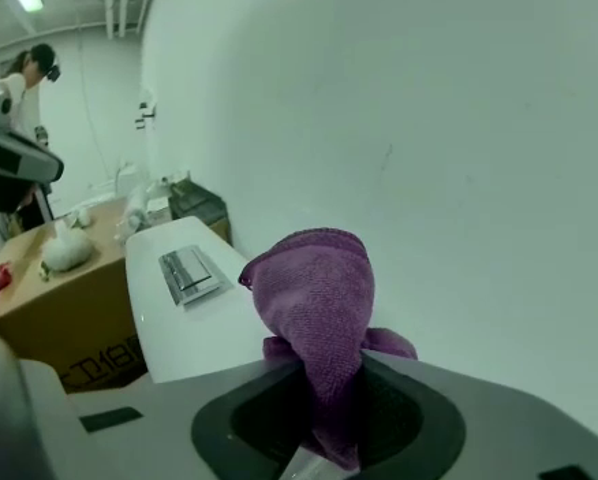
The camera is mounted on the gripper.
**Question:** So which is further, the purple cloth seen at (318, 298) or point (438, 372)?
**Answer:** the purple cloth seen at (318, 298)

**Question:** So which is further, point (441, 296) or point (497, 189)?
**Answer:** point (441, 296)

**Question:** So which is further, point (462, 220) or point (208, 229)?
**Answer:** point (208, 229)

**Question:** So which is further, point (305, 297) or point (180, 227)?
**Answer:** point (180, 227)

